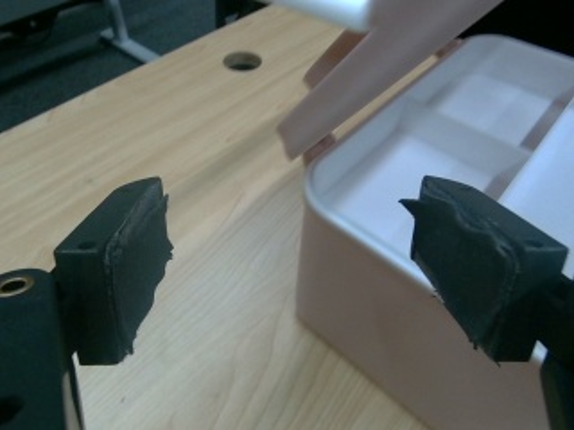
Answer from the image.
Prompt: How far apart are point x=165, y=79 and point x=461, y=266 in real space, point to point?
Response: 0.453 metres.

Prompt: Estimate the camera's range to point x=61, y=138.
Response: 0.387 metres.

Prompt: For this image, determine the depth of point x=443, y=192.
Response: 0.098 metres.

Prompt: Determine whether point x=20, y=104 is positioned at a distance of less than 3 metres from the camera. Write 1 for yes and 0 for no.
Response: 1

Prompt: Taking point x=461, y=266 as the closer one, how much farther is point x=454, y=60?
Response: 0.184 metres.

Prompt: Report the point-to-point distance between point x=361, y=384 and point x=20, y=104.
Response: 1.713 metres.

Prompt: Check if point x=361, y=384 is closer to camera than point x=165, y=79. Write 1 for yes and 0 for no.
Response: 1

